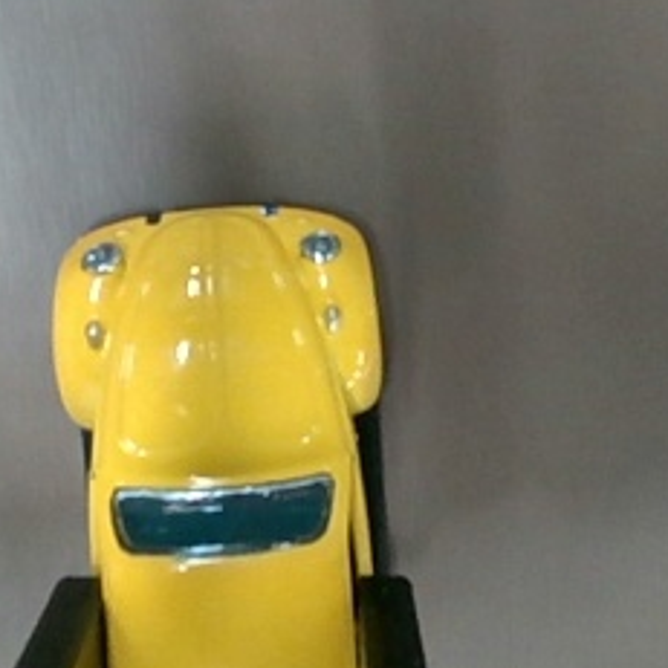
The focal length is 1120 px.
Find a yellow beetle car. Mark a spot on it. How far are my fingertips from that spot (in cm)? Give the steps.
Where the fingertips would meet: pixel (230, 638), depth ≈ 16.4 cm
Yellow beetle car: pixel (218, 334), depth ≈ 15.3 cm
Forward = object depth − fingertip depth = 15.3 − 16.4 = -1.1 cm
Right of the fingertips ≈ -0.1 cm
Down from the fingertips ≈ -4.6 cm
Straight-line distance = √(forward² + right² + down²) = √((-1.1)² + (-0.1)² + (-4.6)²) = 4.7 cm
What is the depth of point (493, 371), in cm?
18.2
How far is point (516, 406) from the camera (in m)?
0.183
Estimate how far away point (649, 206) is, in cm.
17.9
